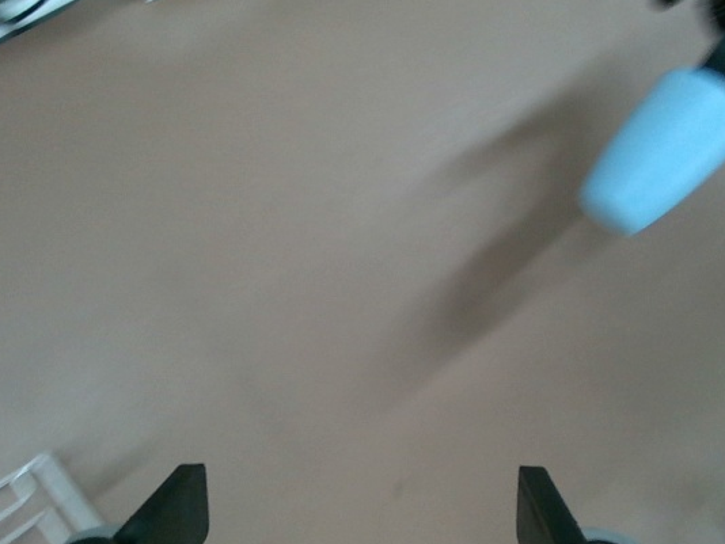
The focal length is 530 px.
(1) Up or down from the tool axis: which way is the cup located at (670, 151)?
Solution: up
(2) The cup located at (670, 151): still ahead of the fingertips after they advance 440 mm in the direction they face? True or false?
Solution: false
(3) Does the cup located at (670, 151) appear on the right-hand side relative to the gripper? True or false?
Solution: true
